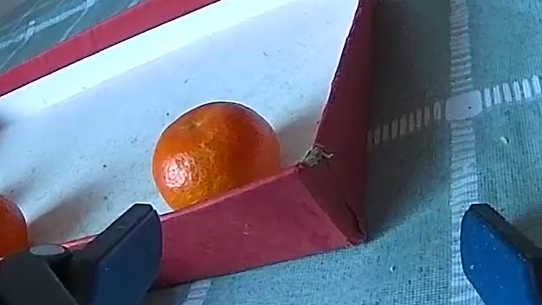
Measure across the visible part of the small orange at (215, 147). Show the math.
True size ≈ 4.4 cm
Edge pixels: (152, 171), (270, 127)
Size in pixels = sqrt((270 - 152)^2 + (171 - 127)^2) = 126 px
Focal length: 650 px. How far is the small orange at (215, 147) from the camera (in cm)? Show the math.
Depth = focal length * true size / size in pixels = 650 * 4.4 / 126 = 22.7 cm
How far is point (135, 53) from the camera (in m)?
0.383
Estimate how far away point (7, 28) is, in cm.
75.4
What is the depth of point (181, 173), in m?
0.211
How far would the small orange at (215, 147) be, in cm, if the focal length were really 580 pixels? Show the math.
Depth = focal length * true size / size in pixels = 580 * 4.4 / 126 = 20.3 cm
